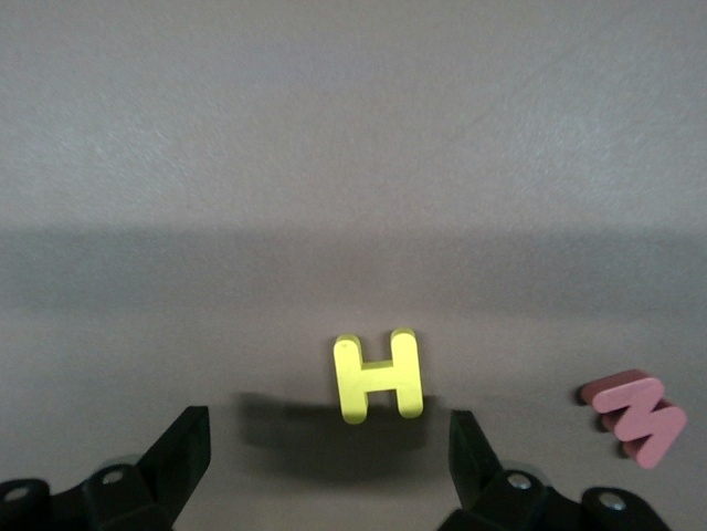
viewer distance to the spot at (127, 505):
9.3 centimetres
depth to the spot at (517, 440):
16.2 centimetres
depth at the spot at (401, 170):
14.8 centimetres
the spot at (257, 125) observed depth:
14.7 centimetres
